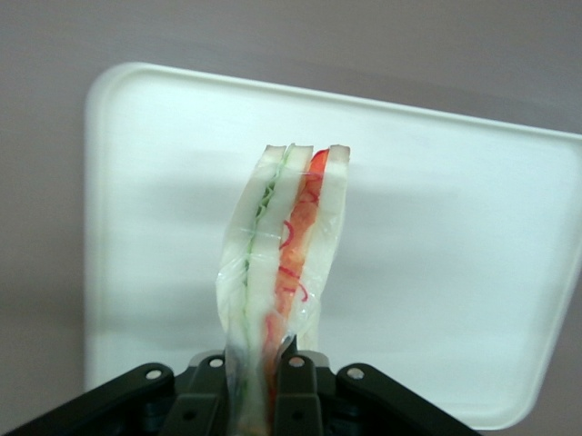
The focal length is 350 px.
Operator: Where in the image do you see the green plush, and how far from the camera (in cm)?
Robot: I don't see a green plush.
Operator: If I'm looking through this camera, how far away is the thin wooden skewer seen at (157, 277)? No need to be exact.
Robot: I don't see a thin wooden skewer.
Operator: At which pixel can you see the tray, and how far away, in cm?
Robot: (436, 272), 29cm
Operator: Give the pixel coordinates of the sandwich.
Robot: (283, 272)
